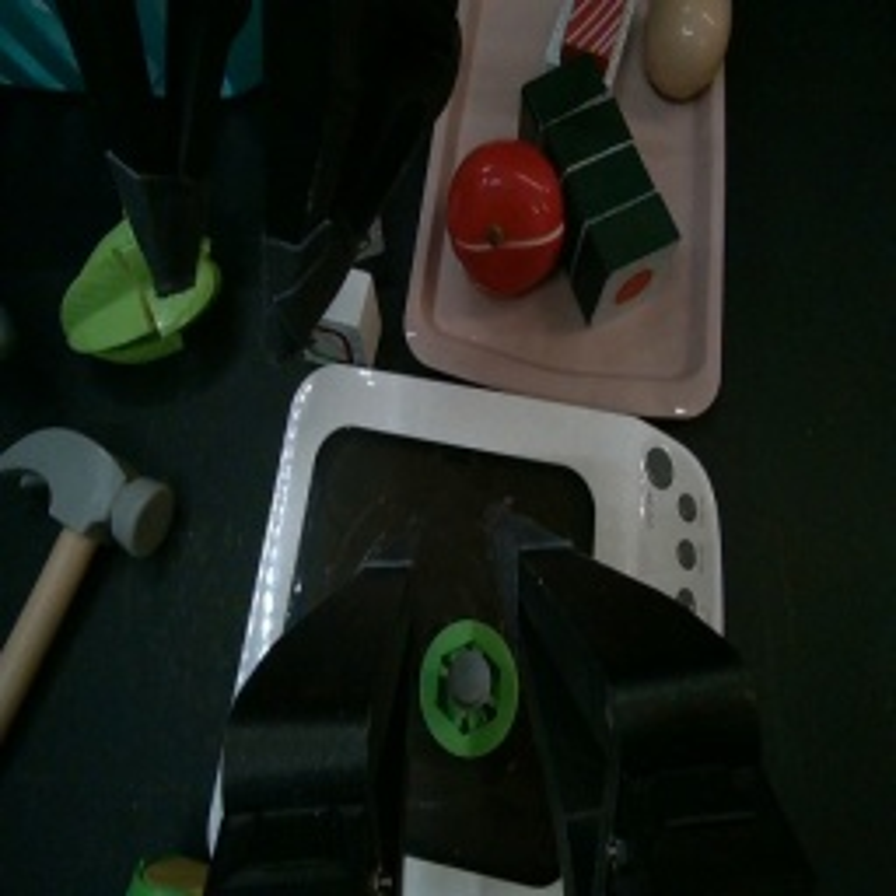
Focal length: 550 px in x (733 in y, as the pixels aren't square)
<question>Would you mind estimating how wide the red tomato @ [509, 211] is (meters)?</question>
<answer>roughly 0.053 m</answer>
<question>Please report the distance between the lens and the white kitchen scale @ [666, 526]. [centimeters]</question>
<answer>roughly 21.8 cm</answer>
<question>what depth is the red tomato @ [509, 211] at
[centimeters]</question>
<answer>roughly 24.0 cm</answer>
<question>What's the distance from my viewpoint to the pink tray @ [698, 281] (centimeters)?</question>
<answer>roughly 27.1 cm</answer>
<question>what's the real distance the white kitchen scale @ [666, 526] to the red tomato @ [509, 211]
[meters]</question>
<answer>roughly 0.120 m</answer>
